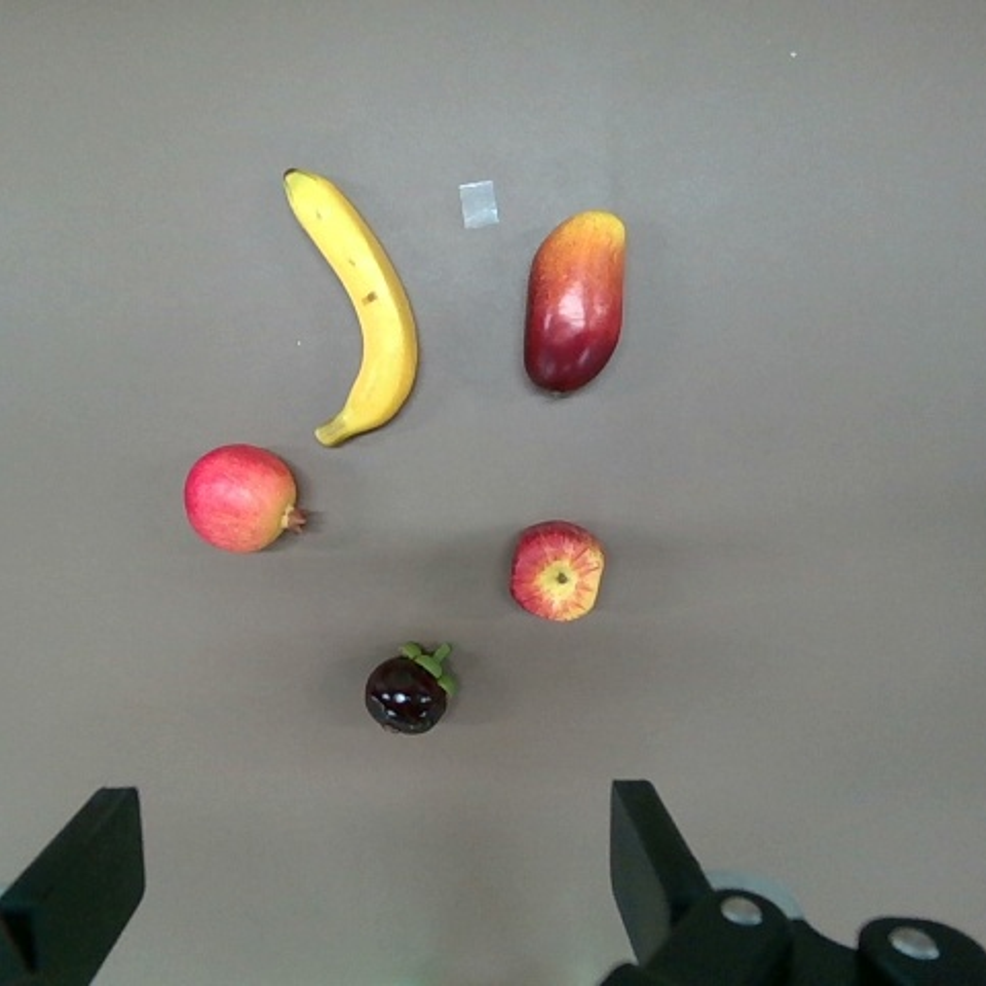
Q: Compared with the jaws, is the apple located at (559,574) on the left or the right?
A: Right, as far as I can tell.
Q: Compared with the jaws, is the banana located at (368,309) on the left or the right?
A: Left, as far as I can tell.
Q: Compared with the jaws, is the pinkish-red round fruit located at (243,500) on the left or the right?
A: Left, as far as I can tell.
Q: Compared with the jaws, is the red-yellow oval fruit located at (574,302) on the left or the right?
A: Right, as far as I can tell.
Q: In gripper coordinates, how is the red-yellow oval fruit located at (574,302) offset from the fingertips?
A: You'd move 0.101 m to the right, 0.159 m up and 0.360 m forward.
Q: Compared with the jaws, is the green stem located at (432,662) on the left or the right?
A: Right, as far as I can tell.
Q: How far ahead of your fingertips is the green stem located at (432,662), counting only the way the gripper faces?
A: Around 0.424 m to go.
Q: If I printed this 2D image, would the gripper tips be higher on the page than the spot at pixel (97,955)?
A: Yes.
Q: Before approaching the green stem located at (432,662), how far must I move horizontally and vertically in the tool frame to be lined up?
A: The sideways and vertical offset from the gripper's axis to the green stem located at (432,662) is 0.010 m to the right and 0.095 m down.
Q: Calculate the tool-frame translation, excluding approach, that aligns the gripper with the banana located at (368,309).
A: To line the gripper up with the banana located at (368,309) in its own frame, it should move 0.033 m to the left and 0.160 m up.
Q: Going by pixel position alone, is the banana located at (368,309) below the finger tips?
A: No.
